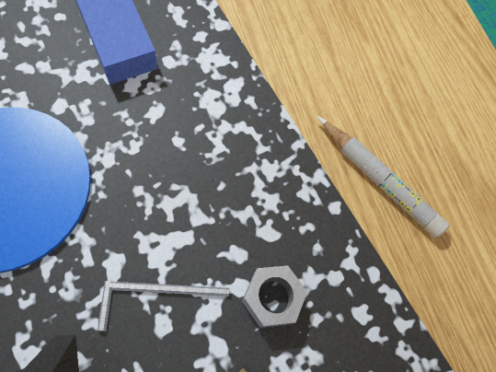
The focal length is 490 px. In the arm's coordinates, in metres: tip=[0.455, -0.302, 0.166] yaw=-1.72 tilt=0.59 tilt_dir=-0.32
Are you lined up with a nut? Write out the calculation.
Nut: pixel (291, 288)
Going straight down, the gripper lands at: (246, 354)
Gap right in the picture ~ 0.021 m
Gap up in the picture ~ 0.028 m
Picture right, in the arm's axes = (cos(yaw), sin(yaw)) = (cos(-1.72), sin(-1.72)) = (-0.149, -0.989)
Picture up, in the arm's axes = (-sin(yaw), cos(yaw)) = (0.989, -0.149)
Move = gap right * picture right + gap up * picture up = 0.021 * (-0.149, -0.989) + 0.028 * (0.989, -0.149) = (0.025, -0.025) m
Target = tip + move = (0.455, -0.302) + (0.025, -0.025) = (0.480, -0.327) m
Length of the move = sqrt(0.025**2 + (-0.025)**2) = 0.035 m
Lined up (within 0.02 m)? 0.035 >= 0.02, so no
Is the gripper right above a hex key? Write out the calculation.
Hex key: pixel (151, 288)
Going straight down, the gripper lands at: (246, 354)
Gap right in the picture ~ -0.045 m
Gap up in the picture ~ 0.030 m
Picture right, in the arm's axes = (cos(yaw), sin(yaw)) = (cos(-1.72), sin(-1.72)) = (-0.149, -0.989)
Picture up, in the arm's axes = (-sin(yaw), cos(yaw)) = (0.989, -0.149)
Move = gap right * picture right + gap up * picture up = -0.045 * (-0.149, -0.989) + 0.030 * (0.989, -0.149) = (0.036, 0.040) m
Target = tip + move = (0.455, -0.302) + (0.036, 0.040) = (0.491, -0.262) m
Length of the move = sqrt(0.036**2 + 0.040**2) = 0.054 m
Lined up (within 0.02 m)? 0.054 >= 0.02, so no
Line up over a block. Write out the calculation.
Block: pixel (109, 17)
Going straight down, the gripper lands at: (246, 354)
Gap right in the picture ~ -0.075 m
Gap up in the picture ~ 0.174 m
Picture right, in the arm's axes = (cos(yaw), sin(yaw)) = (cos(-1.72), sin(-1.72)) = (-0.149, -0.989)
Picture up, in the arm's axes = (-sin(yaw), cos(yaw)) = (0.989, -0.149)
Move = gap right * picture right + gap up * picture up = -0.075 * (-0.149, -0.989) + 0.174 * (0.989, -0.149) = (0.183, 0.048) m
Target = tip + move = (0.455, -0.302) + (0.183, 0.048) = (0.638, -0.254) m
Length of the move = sqrt(0.183**2 + 0.048**2) = 0.189 m
Already lined up (within 0.02 m)? 0.189 >= 0.02, so no
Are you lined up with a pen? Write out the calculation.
Pen: pixel (387, 181)
Going straight down, the gripper lands at: (246, 354)
Gap right in the picture ~ 0.076 m
Gap up in the picture ~ 0.083 m
Picture right, in the arm's axes = (cos(yaw), sin(yaw)) = (cos(-1.72), sin(-1.72)) = (-0.149, -0.989)
Picture up, in the arm's axes = (-sin(yaw), cos(yaw)) = (0.989, -0.149)
Move = gap right * picture right + gap up * picture up = 0.076 * (-0.149, -0.989) + 0.083 * (0.989, -0.149) = (0.071, -0.088) m
Target = tip + move = (0.455, -0.302) + (0.071, -0.088) = (0.526, -0.390) m
Length of the move = sqrt(0.071**2 + (-0.088)**2) = 0.113 m
Lined up (within 0.02 m)? 0.113 >= 0.02, so no
